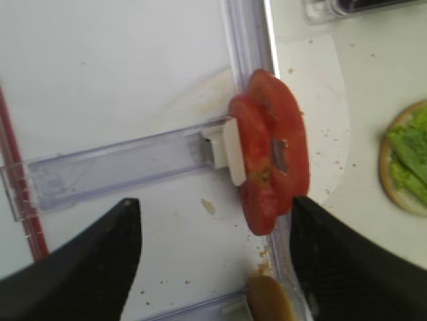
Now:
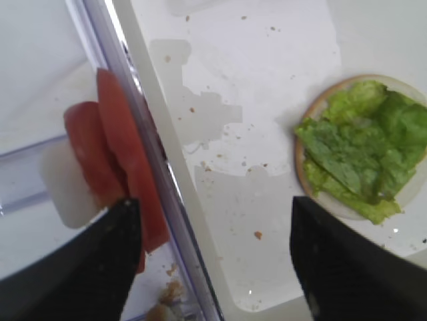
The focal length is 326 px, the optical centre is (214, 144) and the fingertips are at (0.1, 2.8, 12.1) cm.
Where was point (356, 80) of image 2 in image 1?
out of view
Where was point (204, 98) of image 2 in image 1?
[313, 105]
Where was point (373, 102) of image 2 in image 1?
out of view
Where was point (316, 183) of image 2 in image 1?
[400, 181]
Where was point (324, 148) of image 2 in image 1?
[410, 150]
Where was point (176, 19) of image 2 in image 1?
[302, 42]
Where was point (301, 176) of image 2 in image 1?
[384, 176]
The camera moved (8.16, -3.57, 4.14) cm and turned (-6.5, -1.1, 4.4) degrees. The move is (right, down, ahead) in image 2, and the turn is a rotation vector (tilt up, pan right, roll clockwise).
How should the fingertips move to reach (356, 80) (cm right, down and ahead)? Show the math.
Same point in image 1: out of view, so can't triangulate
Depth: about 20.0 cm
Right of the camera = (x - centre x) * depth / focal length = (356 - 214) * 20.0 / 326 = 8.7 cm
Down from the camera = (y - centre y) * depth / focal length = (80 - 144) * 20.0 / 326 = -3.9 cm
From the fingertips = (right, down, depth) - fingertips = (8.7, -3.9, 20.0) - (0.1, 2.8, 12.1) = (8.6, -6.7, 7.9) cm
Would closing now pinch that exact spot? no
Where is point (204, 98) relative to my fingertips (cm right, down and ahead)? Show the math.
Same point in image 1: (313, 105)
Lens distortion: small
Corrected for the turn = (313, 105) rotated by (6.5, 1.1, -4.4) degrees = (317, 58)
Disparity in x = 317 - 204 = 113 px
Pixels from centre = 317 - 214 = 103 px
Depth = (focal length * move right - pixels from centre * move ahead) / disparity = (326 * 8.16 - 103 * 4.14) / 113 = (2660.16 - 426.42) / 113 = 2233.74 / 113 = 19.8 cm
Right of the camera = (x - centre x) * depth / focal length = (204 - 214) * 19.8 / 326 = -0.6 cm
Down from the camera = (y - centre y) * depth / focal length = (98 - 144) * 19.8 / 326 = -2.8 cm
From the fingertips = (right, down, depth) - fingertips = (-0.6, -2.8, 19.8) - (0.1, 2.8, 12.1) = (-0.7, -5.6, 7.7) cm
Would closing now pinch that exact spot? no
